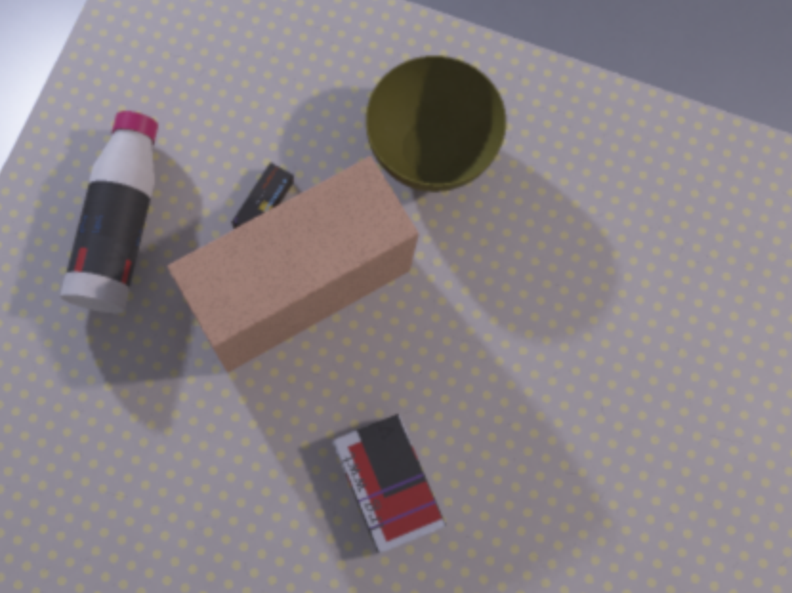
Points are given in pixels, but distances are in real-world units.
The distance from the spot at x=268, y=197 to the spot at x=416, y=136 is 4.5 inches.
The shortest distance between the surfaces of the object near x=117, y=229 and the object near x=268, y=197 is 2.2 inches.
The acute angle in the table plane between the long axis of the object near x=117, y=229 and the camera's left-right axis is 81°.
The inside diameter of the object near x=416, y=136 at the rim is 3.6 inches.
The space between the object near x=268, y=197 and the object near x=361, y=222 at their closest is 0.5 inches.
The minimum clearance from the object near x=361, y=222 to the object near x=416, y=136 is 0.5 inches.
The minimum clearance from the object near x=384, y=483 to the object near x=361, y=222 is 3.0 inches.
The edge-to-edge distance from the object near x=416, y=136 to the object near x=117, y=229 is 5.6 inches.
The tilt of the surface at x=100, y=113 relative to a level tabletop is 0°.
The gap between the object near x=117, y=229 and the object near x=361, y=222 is 1.4 inches.
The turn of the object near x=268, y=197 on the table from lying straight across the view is 60°.
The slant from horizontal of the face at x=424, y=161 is 2°.
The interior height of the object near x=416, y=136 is 1.9 inches.
